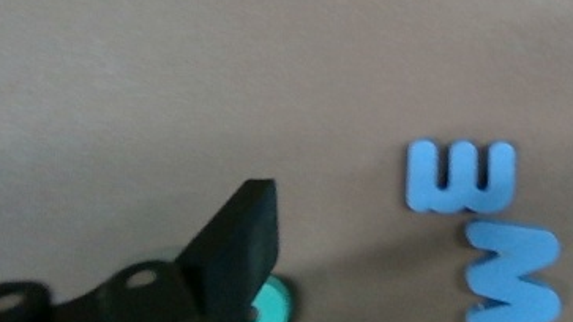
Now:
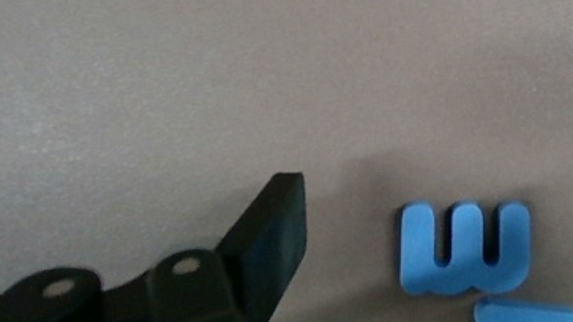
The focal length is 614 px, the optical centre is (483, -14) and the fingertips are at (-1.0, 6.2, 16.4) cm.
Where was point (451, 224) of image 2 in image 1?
[449, 158]
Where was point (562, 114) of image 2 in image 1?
[547, 71]
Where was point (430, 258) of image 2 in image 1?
[431, 183]
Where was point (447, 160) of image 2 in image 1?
[448, 106]
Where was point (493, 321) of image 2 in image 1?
[481, 235]
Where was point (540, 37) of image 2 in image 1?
[528, 6]
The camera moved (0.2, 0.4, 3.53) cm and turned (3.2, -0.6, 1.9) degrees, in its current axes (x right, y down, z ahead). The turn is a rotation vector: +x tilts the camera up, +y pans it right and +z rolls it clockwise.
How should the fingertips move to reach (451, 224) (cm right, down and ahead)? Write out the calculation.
Same point in image 1: (449, 158)
Lens distortion: small
Without the rotation = (449, 158) rotated by (-3.2, 0.6, -1.9) degrees = (461, 196)
Parallax in y = 196 - 224 = -28 px
Pixels from centre = 196 - (-14) = 210 px
Depth = (focal length * move down - pixels from centre * move ahead) / parallax = (614 * 0.4 - 210 * 3.53) / (-28) = (245.6 - 741.3) / (-28) = -495.7 / (-28) = 17.7 cm
Right of the camera = (x - centre x) * depth / focal length = (451 - 483) * 17.7 / 614 = -0.9 cm
Down from the camera = (y - centre y) * depth / focal length = (224 - (-14)) * 17.7 / 614 = 6.9 cm
Offset = (right, down, depth) - fingertips = (-0.9, 6.9, 17.7) - (-1.0, 6.2, 16.4) = (0.1, 0.7, 1.3) cm
Between the fingers? maybe
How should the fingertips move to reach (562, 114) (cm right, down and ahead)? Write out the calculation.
Same point in image 1: (547, 71)
Lens distortion: small, but the shift is too small to rely on once the turn is undone
Depth ~ 18.9 cm
Right of the camera = (x - centre x) * depth / focal length = (562 - 483) * 18.9 / 614 = 2.4 cm
Down from the camera = (y - centre y) * depth / focal length = (114 - (-14)) * 18.9 / 614 = 3.9 cm
Offset = (right, down, depth) - fingertips = (2.4, 3.9, 18.9) - (-1.0, 6.2, 16.4) = (3.4, -2.3, 2.5) cm
Between the fingers? no
